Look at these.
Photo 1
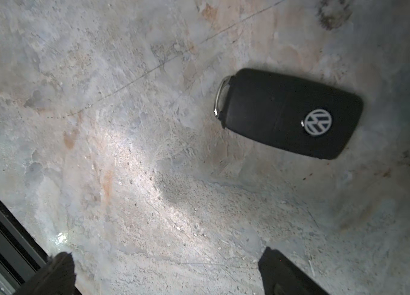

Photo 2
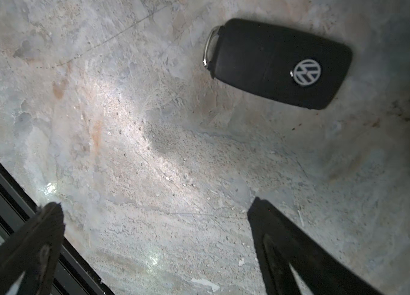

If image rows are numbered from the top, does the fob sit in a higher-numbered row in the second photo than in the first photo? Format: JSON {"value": "no"}
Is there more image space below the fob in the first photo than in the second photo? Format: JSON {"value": "no"}
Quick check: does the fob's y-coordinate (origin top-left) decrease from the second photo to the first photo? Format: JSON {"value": "no"}
